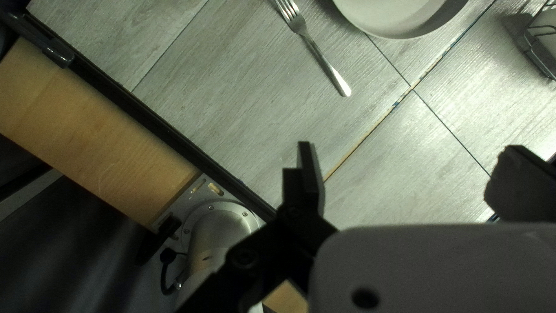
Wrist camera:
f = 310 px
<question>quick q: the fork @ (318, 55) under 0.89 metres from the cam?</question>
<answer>Yep</answer>
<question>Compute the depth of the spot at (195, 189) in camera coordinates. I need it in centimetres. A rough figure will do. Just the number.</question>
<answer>49</answer>
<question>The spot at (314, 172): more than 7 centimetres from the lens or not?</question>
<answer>Yep</answer>
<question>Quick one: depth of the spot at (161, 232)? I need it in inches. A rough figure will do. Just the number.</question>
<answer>19</answer>
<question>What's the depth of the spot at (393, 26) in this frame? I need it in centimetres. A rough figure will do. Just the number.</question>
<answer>46</answer>
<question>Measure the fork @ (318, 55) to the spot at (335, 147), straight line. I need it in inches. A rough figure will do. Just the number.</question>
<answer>6</answer>
